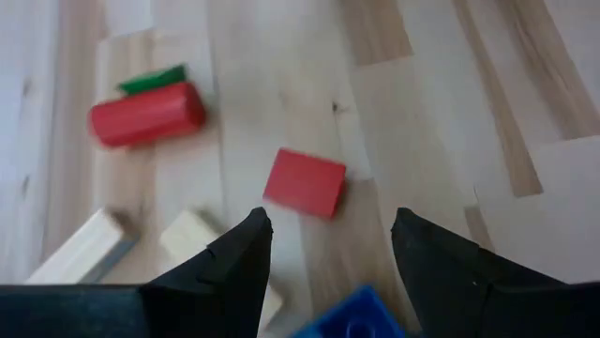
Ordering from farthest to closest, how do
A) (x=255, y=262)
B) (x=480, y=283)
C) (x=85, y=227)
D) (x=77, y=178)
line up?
(x=77, y=178) > (x=85, y=227) > (x=255, y=262) > (x=480, y=283)

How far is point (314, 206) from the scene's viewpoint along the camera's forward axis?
0.510 feet

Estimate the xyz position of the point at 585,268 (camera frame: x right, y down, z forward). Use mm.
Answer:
(141, 48, 150)

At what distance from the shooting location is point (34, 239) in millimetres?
193

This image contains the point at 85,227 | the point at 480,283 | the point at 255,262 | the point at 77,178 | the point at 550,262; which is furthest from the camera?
the point at 77,178

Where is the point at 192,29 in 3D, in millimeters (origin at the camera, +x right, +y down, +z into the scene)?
(-81, -105, 222)

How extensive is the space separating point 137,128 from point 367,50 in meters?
0.152

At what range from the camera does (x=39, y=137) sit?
0.214 metres

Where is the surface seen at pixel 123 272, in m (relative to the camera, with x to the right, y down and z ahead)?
(-0.107, 0.060, 0.180)

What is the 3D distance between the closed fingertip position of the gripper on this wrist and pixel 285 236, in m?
0.069

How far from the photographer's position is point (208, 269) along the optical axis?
0.064 metres

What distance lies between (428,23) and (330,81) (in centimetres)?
7.6

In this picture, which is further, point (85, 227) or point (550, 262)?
point (85, 227)

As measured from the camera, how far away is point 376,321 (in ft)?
0.450

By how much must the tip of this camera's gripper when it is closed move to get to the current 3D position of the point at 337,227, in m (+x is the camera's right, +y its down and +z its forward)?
(0.009, 0.012, 0.061)

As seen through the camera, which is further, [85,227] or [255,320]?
[85,227]

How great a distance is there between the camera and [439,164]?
0.173 metres

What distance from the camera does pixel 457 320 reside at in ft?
0.225

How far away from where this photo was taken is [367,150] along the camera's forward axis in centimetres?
18.1

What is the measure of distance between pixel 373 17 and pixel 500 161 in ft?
0.402

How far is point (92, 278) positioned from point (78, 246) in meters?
0.020

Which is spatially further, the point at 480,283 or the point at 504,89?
the point at 504,89

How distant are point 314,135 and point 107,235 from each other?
0.133 meters

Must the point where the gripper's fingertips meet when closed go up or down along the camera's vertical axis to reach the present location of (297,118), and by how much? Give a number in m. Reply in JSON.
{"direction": "up", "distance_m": 0.053}

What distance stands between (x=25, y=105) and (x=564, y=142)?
358mm

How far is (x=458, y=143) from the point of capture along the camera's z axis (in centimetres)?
17.5

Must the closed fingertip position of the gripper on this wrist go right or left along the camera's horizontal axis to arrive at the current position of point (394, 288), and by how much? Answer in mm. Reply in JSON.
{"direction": "right", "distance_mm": 38}
